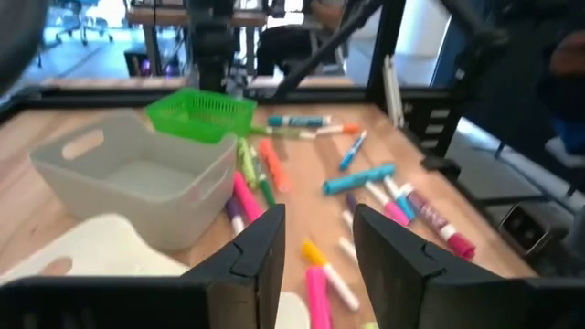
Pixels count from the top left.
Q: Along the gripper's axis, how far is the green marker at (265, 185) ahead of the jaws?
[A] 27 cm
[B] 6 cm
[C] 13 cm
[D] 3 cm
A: A
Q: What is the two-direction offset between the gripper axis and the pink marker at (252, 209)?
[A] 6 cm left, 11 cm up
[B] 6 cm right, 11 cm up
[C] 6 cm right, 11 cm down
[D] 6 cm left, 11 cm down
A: D
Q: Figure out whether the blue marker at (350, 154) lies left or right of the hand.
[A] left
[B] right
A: B
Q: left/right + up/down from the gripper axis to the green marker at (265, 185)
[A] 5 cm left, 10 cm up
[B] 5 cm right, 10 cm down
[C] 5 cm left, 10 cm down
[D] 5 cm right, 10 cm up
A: C
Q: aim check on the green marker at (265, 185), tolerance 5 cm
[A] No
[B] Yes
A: A
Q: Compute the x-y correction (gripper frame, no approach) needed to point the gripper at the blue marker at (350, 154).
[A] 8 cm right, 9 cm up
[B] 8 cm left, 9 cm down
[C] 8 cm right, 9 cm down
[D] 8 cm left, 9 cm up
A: C
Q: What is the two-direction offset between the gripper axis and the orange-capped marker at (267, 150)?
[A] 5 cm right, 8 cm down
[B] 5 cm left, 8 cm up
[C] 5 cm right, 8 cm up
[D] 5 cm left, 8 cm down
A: D
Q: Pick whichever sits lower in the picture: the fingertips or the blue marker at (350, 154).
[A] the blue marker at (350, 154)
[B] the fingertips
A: B
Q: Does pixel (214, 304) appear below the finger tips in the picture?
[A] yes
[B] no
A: A
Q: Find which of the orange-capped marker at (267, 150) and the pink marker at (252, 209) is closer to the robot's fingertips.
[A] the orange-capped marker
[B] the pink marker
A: B
